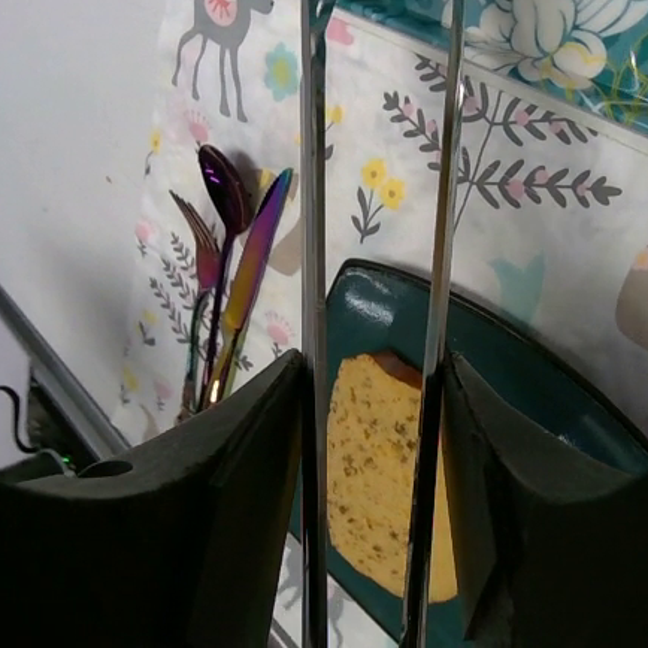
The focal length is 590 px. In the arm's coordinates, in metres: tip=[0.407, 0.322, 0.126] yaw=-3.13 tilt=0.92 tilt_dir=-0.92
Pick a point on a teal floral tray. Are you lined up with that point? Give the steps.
Teal floral tray: at (645, 27)
Where the gripper would land, going straight down: (546, 300)
Error right in the image: about 0.032 m
Error up in the image: about 0.095 m
Image right, in the arm's axes = (cos(yaw), sin(yaw)) = (cos(-3.13), sin(-3.13)) = (-1.000, -0.012)
Image up, in the arm's axes = (-sin(yaw), cos(yaw)) = (0.012, -1.000)
Move = error right * image right + error up * image up = 0.032 * (-1.000, -0.012) + 0.095 * (0.012, -1.000) = (-0.031, -0.095) m
Target = tip + move = (0.407, 0.322) + (-0.031, -0.095) = (0.376, 0.227) m
Distance to move = sqrt((-0.031)^2 + (-0.095)^2) = 0.100 m
Lined up (within 0.02 m)? 0.100 >= 0.02, so no
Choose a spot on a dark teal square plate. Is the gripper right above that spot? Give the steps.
Dark teal square plate: at (377, 305)
Where the gripper would land, going straight down: (546, 300)
Error right in the image: about -0.068 m
Error up in the image: about -0.008 m
Image right, in the arm's axes = (cos(yaw), sin(yaw)) = (cos(-3.13), sin(-3.13)) = (-1.000, -0.012)
Image up, in the arm's axes = (-sin(yaw), cos(yaw)) = (0.012, -1.000)
Move = error right * image right + error up * image up = -0.068 * (-1.000, -0.012) + (-0.008) * (0.012, -1.000) = (0.068, 0.009) m
Target = tip + move = (0.407, 0.322) + (0.068, 0.009) = (0.475, 0.331) m
Distance to move = sqrt(0.068^2 + 0.009^2) = 0.069 m
Lined up (within 0.02 m)? 0.069 >= 0.02, so no
